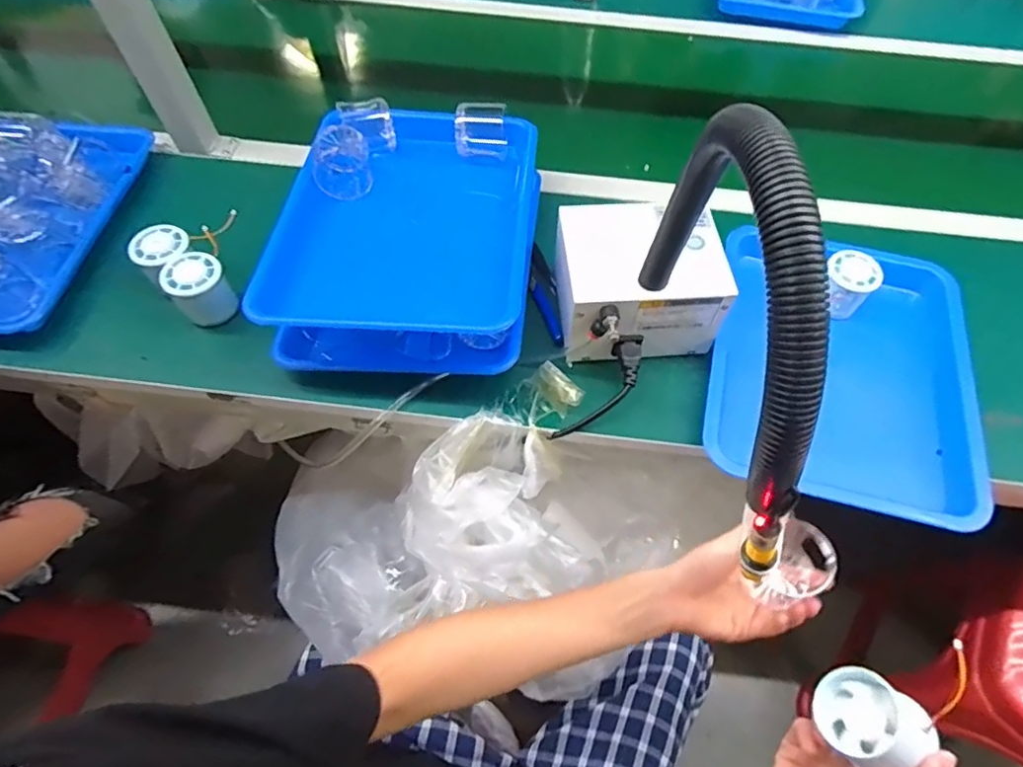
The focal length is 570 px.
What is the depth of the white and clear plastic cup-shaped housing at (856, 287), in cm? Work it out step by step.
Edges: (846, 248), (846, 319)
True size ≈ 7.9 cm
Size in pixels = 319 - 248 = 71 px
Distance = focal length * true size / size in pixels = 570 * 7.9 / 71 = 63.4 cm
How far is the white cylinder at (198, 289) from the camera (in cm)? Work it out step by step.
Edges: (179, 255), (219, 325)
True size ≈ 8.5 cm
Size in pixels = sqrt((219 - 179)^2 + (325 - 255)^2) = 81 px
Distance = focal length * true size / size in pixels = 570 * 8.5 / 81 = 59.8 cm
